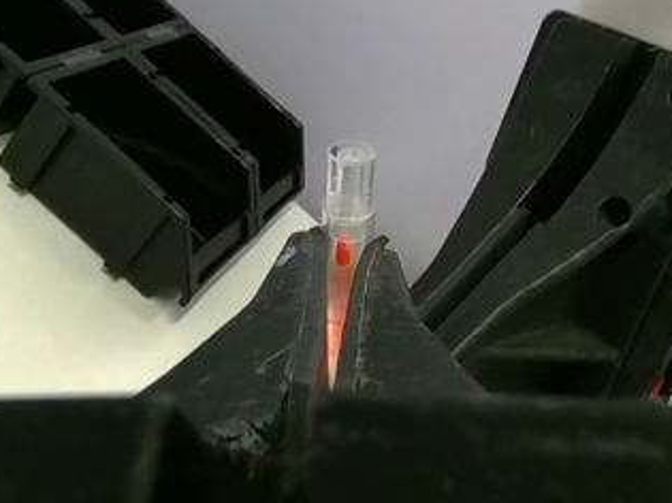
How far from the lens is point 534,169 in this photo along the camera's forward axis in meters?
0.20

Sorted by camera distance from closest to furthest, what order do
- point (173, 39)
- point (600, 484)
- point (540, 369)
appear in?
point (600, 484) → point (540, 369) → point (173, 39)

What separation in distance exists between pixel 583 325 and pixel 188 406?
158 millimetres

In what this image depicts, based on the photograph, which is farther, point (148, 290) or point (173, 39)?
point (173, 39)

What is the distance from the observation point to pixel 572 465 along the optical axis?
0.03 meters

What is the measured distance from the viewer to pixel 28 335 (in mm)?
524

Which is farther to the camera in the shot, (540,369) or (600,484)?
(540,369)

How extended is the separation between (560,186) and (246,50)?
670 mm

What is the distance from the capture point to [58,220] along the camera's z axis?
1.981 feet

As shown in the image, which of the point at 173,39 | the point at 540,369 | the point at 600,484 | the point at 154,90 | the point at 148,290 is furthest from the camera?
the point at 173,39

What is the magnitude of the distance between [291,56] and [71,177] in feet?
1.02

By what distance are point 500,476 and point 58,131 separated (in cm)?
57.0

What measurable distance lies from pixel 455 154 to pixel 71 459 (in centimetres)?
79.4

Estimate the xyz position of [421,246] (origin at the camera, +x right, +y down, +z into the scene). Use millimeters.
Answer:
(88, -7, 863)

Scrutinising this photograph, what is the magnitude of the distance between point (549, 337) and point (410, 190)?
63.9cm

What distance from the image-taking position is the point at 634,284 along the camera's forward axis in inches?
8.26

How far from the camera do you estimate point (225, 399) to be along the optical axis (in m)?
0.08

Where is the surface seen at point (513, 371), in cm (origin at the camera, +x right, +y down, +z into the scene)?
(4.3, 2.9, 20.3)

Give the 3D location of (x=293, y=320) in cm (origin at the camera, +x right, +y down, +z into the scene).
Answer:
(-0.5, 0.8, 10.5)

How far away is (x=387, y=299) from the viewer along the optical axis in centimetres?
11.3

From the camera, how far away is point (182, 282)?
584mm

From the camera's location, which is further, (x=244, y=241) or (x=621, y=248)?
(x=244, y=241)

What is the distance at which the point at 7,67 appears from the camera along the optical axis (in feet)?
1.83
